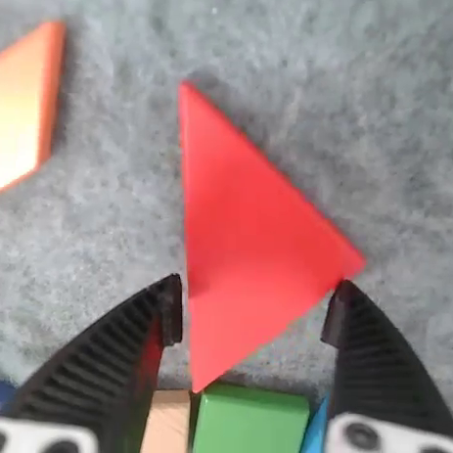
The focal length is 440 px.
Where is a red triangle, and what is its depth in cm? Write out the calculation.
Position in the image: (264, 256)
Edges: (186, 237), (337, 230)
Apparent size = √((337 − 186)² + (237 − 230)²) = 151 px
True size ≈ 4.2 cm
Depth = focal length × true size / apparent size = 440 × 4.2 / 151 = 12.2 cm
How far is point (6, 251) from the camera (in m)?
0.133
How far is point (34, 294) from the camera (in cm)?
13.9
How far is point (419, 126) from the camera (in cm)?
11.4
